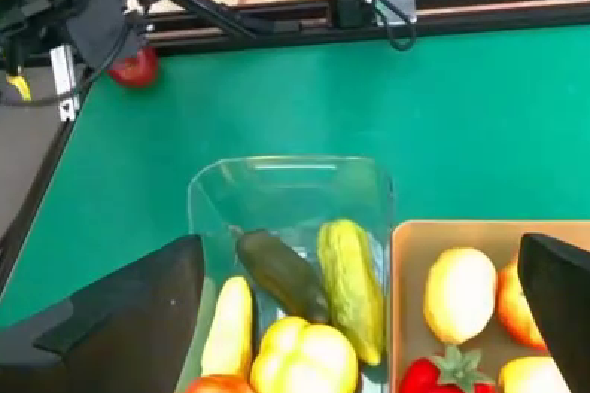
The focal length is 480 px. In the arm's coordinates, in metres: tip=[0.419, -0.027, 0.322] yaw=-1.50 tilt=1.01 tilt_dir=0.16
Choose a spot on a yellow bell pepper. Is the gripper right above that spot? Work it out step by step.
Yellow bell pepper: pixel (304, 374)
Going straight down, the gripper lands: below the picture
Gap right in the picture: about -0.056 m
Gap up in the picture: about 0.035 m
Picture right, in the arm's axes = (cos(yaw), sin(yaw)) = (cos(-1.50), sin(-1.50)) = (0.071, -0.997)
Picture up, in the arm's axes = (-sin(yaw), cos(yaw)) = (0.997, 0.071)
Move = gap right * picture right + gap up * picture up = -0.056 * (0.071, -0.997) + 0.035 * (0.997, 0.071) = (0.031, 0.058) m
Goal = tip + move = (0.419, -0.027) + (0.031, 0.058) = (0.450, 0.031) m
Distance to move = sqrt(0.031^2 + 0.058^2) = 0.066 m
Lined up (within 0.02 m)? 0.066 >= 0.02, so no
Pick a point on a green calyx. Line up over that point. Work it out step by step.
Green calyx: pixel (459, 374)
Going straight down, the gripper lands: below the picture
Gap right in the picture: about 0.050 m
Gap up in the picture: about 0.039 m
Picture right, in the arm's axes = (cos(yaw), sin(yaw)) = (cos(-1.50), sin(-1.50)) = (0.071, -0.997)
Picture up, in the arm's axes = (-sin(yaw), cos(yaw)) = (0.997, 0.071)
Move = gap right * picture right + gap up * picture up = 0.050 * (0.071, -0.997) + 0.039 * (0.997, 0.071) = (0.042, -0.047) m
Goal = tip + move = (0.419, -0.027) + (0.042, -0.047) = (0.461, -0.074) m
Distance to move = sqrt(0.042^2 + (-0.047)^2) = 0.063 m
Lined up to begin with (within 0.02 m)? 0.063 >= 0.02, so no
